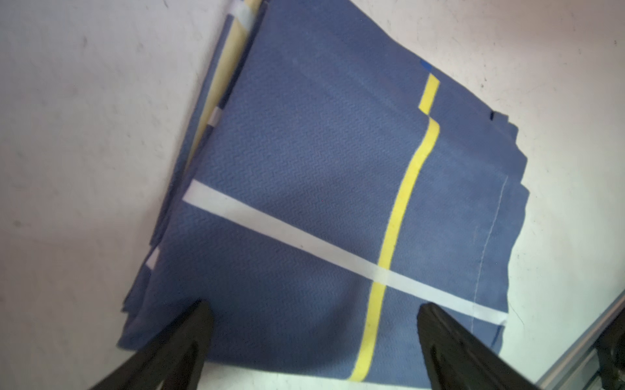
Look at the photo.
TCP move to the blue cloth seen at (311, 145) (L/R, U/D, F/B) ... Left: 0.00 m, up: 0.06 m, forward: 0.04 m.
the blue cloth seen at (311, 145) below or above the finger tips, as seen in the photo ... Above.
